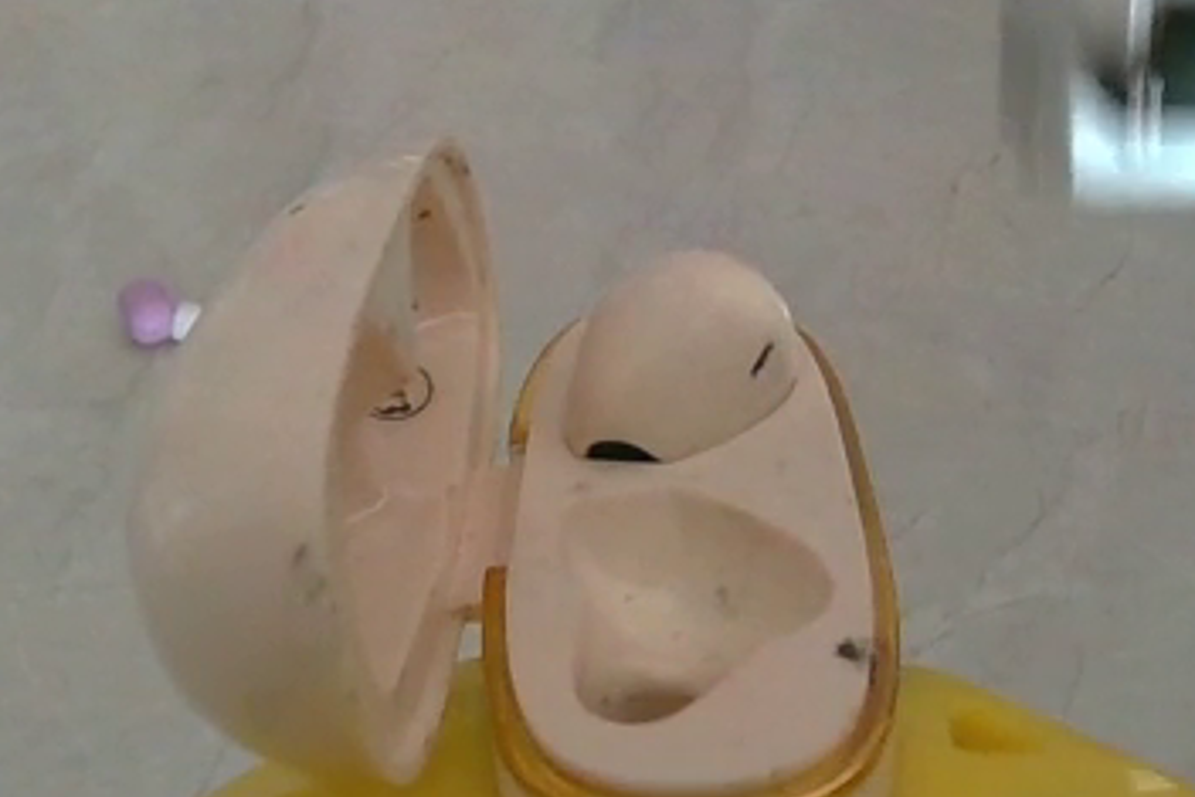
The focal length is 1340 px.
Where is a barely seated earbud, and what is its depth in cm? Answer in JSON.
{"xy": [690, 347], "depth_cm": 8.6}
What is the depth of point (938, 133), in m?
0.542
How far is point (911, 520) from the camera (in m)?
0.377
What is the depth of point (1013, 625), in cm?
35.2
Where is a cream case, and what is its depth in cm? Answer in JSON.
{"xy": [667, 557], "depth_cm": 7.8}
